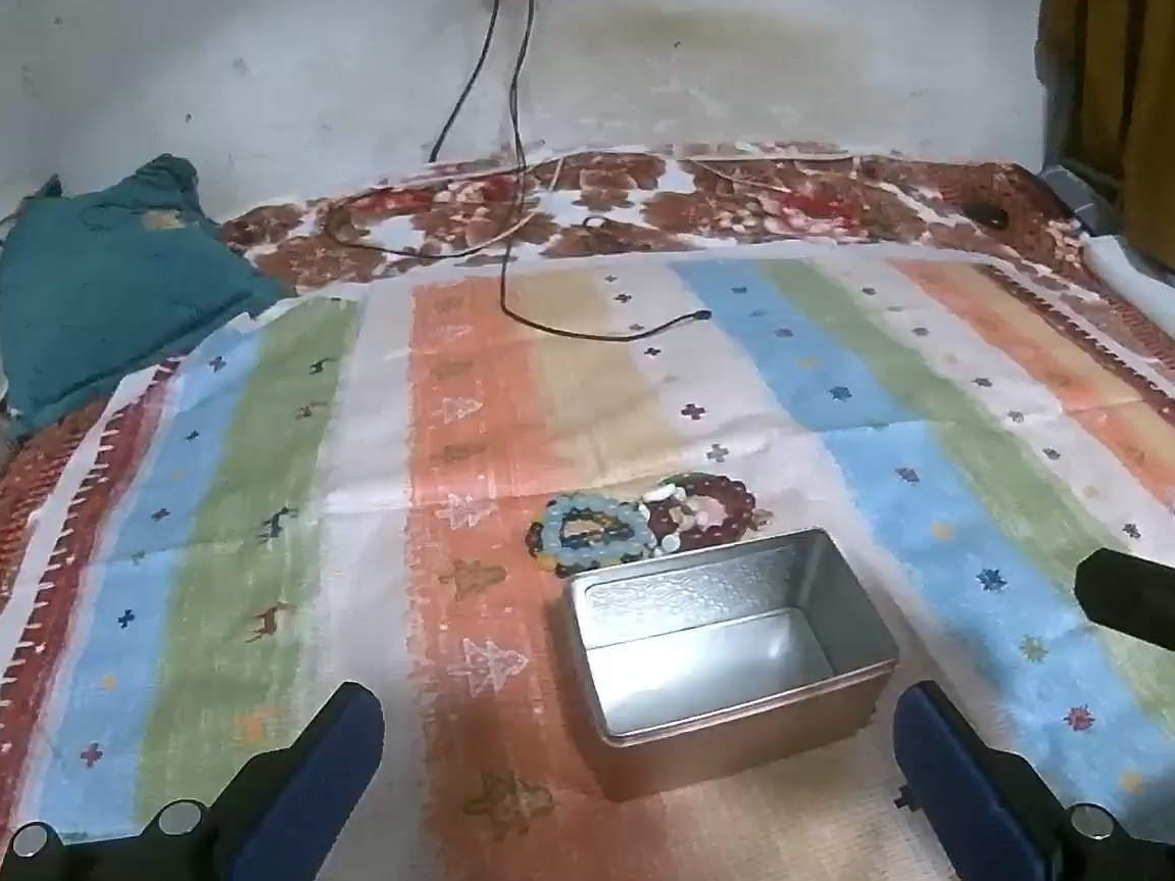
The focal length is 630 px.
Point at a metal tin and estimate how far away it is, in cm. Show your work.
Pixel: (721, 659)
Edges: (703, 551), (754, 765)
Size in pixels = √((754 − 703)² + (765 − 551)²) = 220 px
True size ≈ 11.0 cm
Depth = focal length × true size ÷ size in pixels = 630 × 11.0 ÷ 220 = 31.5 cm
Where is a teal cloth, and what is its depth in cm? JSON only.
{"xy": [143, 309], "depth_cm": 57.9}
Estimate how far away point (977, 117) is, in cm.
101.2
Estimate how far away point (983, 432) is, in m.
0.516
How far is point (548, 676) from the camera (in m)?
0.329
